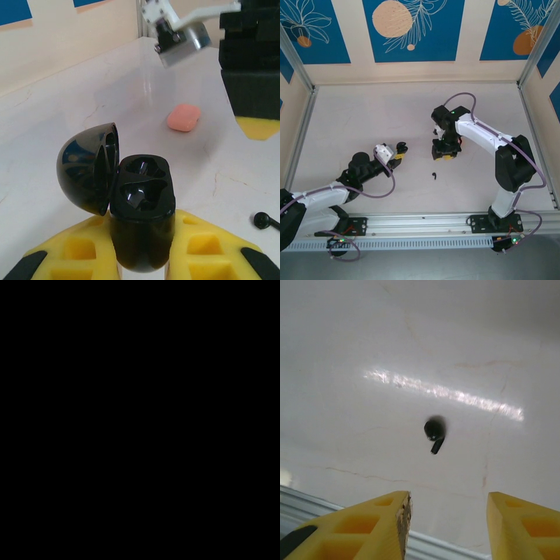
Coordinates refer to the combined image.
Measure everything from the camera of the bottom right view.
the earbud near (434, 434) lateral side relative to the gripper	left
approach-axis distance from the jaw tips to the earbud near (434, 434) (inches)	3.4
